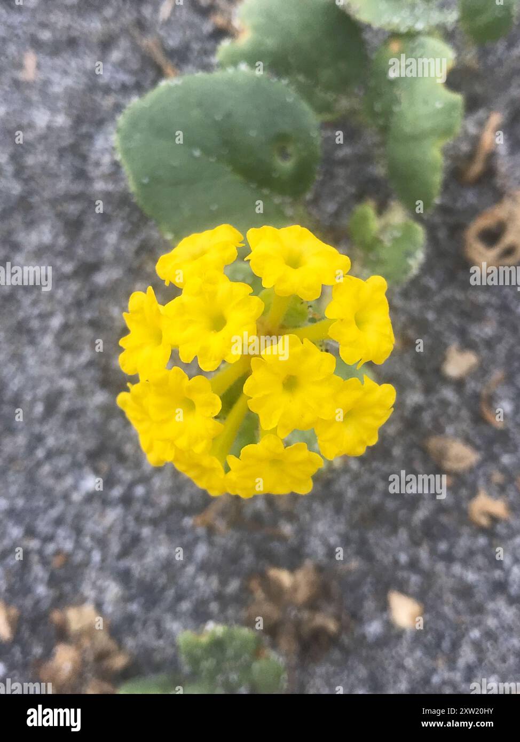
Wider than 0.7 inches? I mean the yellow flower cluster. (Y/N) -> Y
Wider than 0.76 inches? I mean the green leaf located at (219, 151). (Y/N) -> Y
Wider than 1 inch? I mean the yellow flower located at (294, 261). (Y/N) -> N
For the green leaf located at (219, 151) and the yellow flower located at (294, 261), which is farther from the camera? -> green leaf
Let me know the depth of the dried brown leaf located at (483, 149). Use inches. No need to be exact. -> 8
